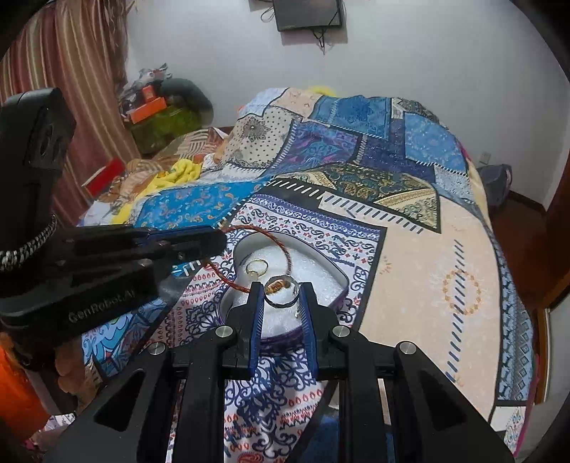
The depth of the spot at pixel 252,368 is 66 mm.
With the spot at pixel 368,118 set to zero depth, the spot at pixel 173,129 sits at 803 mm.
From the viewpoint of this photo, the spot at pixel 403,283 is 184 mm away.
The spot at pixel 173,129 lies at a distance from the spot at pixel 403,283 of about 1720 mm.
